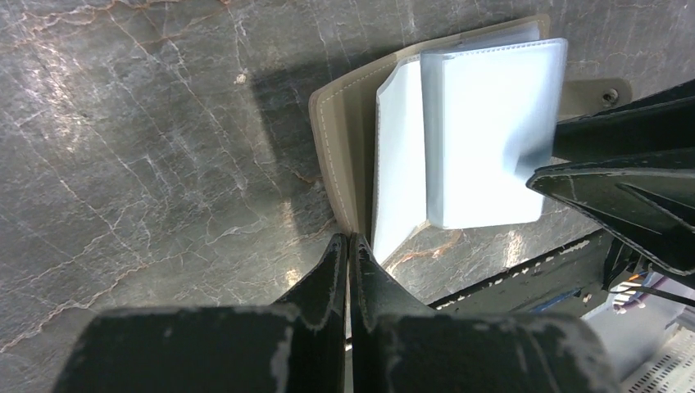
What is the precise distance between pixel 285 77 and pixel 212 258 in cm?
8.4

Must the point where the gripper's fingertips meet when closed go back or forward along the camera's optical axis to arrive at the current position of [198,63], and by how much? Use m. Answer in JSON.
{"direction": "back", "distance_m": 0.024}

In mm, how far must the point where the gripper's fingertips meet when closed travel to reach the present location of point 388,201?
27

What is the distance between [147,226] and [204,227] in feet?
0.07

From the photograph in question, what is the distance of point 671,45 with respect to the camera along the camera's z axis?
278mm

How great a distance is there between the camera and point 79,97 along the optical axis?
112 mm

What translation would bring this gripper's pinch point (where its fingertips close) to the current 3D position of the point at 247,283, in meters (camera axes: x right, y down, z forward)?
(-0.049, 0.023, 0.022)

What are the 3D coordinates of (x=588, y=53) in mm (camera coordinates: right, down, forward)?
(154, -95, 230)

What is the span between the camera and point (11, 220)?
0.12 metres

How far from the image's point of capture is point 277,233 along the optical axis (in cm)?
16.8

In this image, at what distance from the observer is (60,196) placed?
12.0cm

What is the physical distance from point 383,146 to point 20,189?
0.413 feet

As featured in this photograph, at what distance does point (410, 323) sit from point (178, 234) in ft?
0.45

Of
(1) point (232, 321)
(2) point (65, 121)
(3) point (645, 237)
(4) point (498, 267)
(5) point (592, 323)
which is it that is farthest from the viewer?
(5) point (592, 323)

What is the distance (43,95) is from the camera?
108mm

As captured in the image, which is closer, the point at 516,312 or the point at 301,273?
the point at 301,273

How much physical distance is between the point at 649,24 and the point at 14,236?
1.242 ft

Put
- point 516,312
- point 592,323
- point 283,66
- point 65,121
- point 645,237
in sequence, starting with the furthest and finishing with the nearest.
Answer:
point 592,323
point 516,312
point 645,237
point 283,66
point 65,121

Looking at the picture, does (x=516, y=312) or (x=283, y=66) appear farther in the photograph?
(x=516, y=312)

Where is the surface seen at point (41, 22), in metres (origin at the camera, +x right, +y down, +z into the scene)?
(-0.090, -0.051, 0.102)

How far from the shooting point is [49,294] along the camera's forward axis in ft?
0.43

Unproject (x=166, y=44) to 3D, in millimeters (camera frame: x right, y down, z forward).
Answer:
(-63, -52, 118)

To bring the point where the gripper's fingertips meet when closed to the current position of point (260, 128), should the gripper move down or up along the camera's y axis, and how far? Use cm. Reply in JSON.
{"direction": "up", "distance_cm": 4.7}

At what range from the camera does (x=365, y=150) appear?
0.14 m

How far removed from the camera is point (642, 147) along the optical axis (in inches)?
6.66

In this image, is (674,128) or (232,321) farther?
(674,128)
